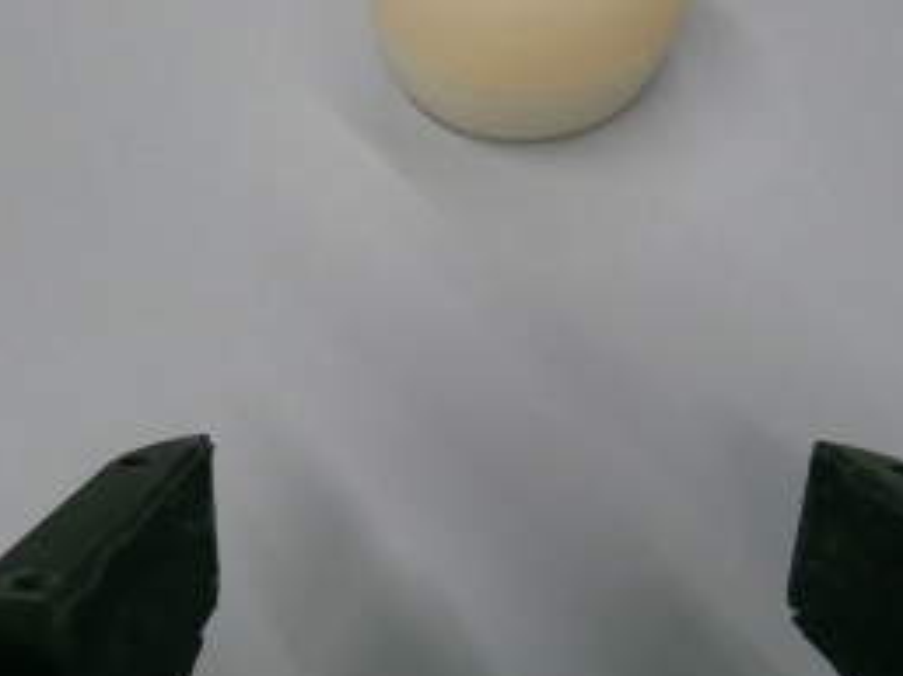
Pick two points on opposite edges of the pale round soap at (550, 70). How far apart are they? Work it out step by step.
Actual size ≈ 5.2 cm
Opposite edges: (393, 70), (652, 70)
Apparent size = 652 - 393 = 259 px
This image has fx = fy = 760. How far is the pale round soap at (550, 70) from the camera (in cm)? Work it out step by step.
Distance from the camera = focal length × actual size / apparent size = 760 × 5.2 / 259 = 15.3 cm
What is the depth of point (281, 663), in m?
0.12
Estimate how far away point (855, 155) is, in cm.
15.2
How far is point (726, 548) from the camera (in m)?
0.12
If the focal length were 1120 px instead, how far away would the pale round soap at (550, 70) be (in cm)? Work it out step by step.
Distance from the camera = focal length × actual size / apparent size = 1120 × 5.2 / 259 = 22.5 cm
